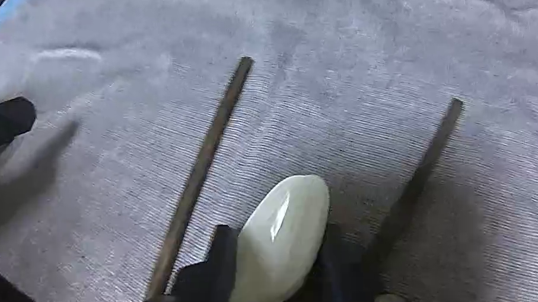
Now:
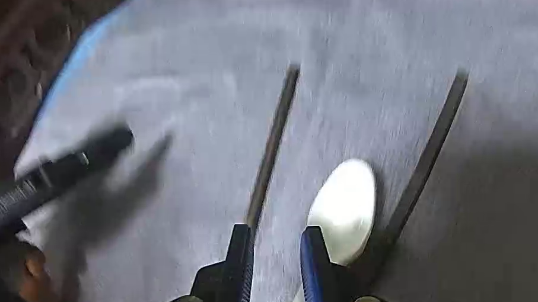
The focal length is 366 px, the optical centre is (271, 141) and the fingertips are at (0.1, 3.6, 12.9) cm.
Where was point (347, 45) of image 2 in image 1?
[315, 48]
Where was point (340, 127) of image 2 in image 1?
[299, 136]
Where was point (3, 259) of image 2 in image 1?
out of view
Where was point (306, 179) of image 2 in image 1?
[250, 190]
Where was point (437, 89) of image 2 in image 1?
[422, 112]
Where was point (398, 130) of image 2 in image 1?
[372, 150]
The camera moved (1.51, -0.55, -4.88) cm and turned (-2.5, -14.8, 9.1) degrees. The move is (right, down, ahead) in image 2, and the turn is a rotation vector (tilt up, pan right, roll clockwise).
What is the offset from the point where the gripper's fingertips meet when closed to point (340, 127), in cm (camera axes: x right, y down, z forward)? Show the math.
Match in image 1: (299, 136)
Lens distortion: small
Without the rotation = (299, 136) rotated by (2.5, 14.8, -9.1) degrees = (395, 107)
Disparity in x = 395 - 340 = 55 px
Pixels from centre = 395 - 271 = 124 px
Depth = (focal length · move right - pixels from centre · move ahead) / disparity = (366 · 1.51 - 124 · (-4.88)) / 55 = (552.66 - (-605.12)) / 55 = 1157.78 / 55 = 21.1 cm
Right of the camera = (x - centre x) · depth / focal length = (340 - 271) · 21.1 / 366 = 4.0 cm
Down from the camera = (y - centre y) · depth / focal length = (127 - 141) · 21.1 / 366 = -0.8 cm
From the fingertips = (right, down, depth) - fingertips = (4.0, -0.8, 21.1) - (0.1, 3.6, 12.9) = (3.9, -4.4, 8.2) cm
Between the fingers? no
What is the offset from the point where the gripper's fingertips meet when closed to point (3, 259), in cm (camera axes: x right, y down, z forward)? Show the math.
Match in image 1: out of view, so can't triangulate
Depth ≈ 17.5 cm
Right of the camera ≈ -16.8 cm
Down from the camera ≈ 7.4 cm
From the fingertips = (right, down, depth) - fingertips = (-16.8, 7.4, 17.5) - (0.1, 3.6, 12.9) = (-16.9, 3.8, 4.6) cm
Between the fingers? no
